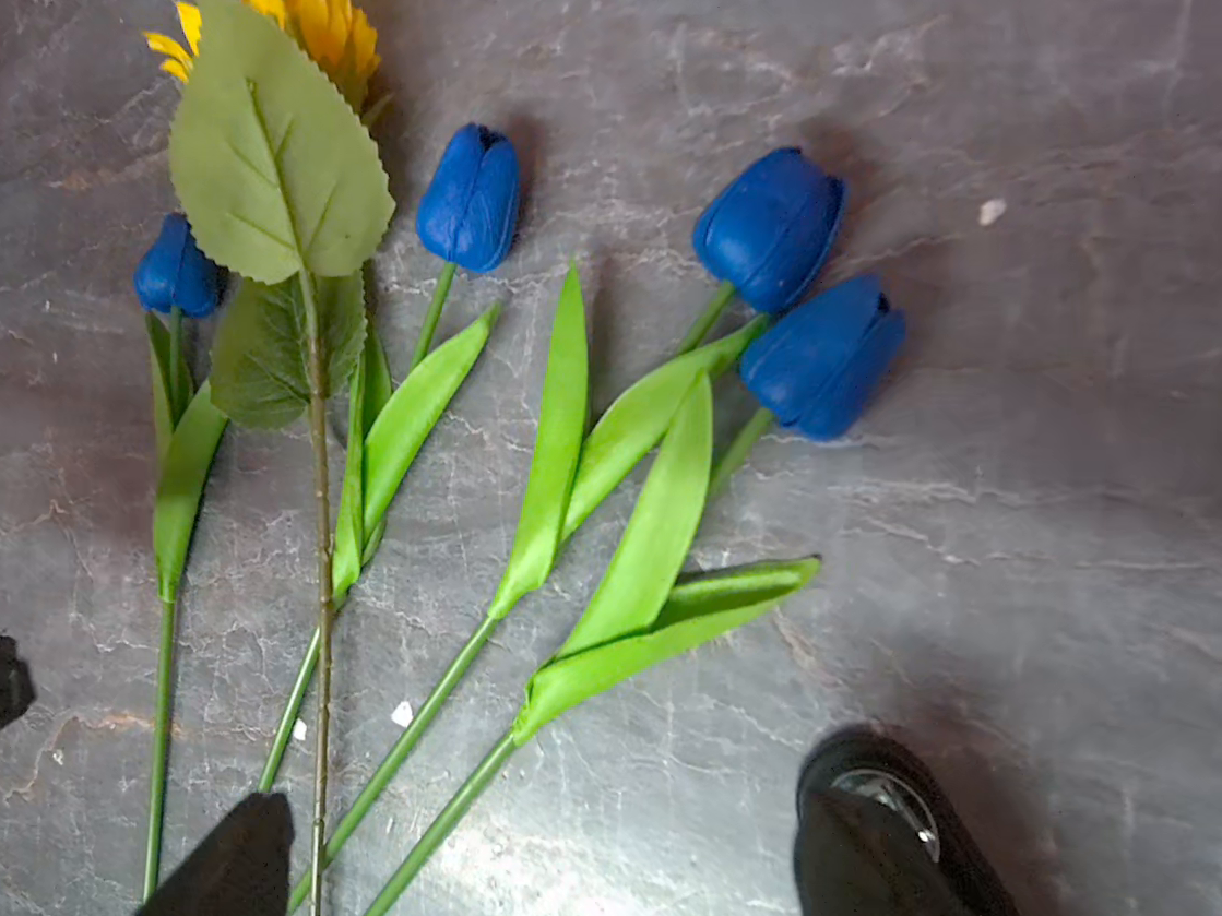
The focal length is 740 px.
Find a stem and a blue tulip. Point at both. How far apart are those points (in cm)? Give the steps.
Stem: at (507, 746), depth ≈ 23.8 cm
Blue tulip: at (813, 368), depth ≈ 19.3 cm
Offset across the image ≈ 13.8 cm
Depth offset = 23.8 - 19.3 = 4.5 cm
Total distance = √(offset across the image² + depth offset²) = √(13.8² + 4.5²) = 14.5 cm
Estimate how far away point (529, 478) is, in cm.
25.7
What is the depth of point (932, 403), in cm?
20.7
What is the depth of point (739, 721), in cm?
21.7
